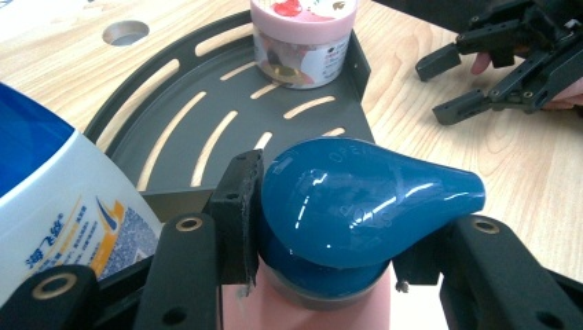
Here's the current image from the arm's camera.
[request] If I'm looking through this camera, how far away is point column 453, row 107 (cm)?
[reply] 25.4 centimeters.
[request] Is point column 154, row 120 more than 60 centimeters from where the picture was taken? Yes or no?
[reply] no
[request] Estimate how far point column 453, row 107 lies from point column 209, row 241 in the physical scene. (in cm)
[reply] Roughly 25.3 centimeters.
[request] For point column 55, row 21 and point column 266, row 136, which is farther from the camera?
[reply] It would be point column 55, row 21.
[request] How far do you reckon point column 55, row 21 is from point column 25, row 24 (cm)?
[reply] It's about 3.0 centimeters.
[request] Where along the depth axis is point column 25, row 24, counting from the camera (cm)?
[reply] Depth: 33.5 centimeters.
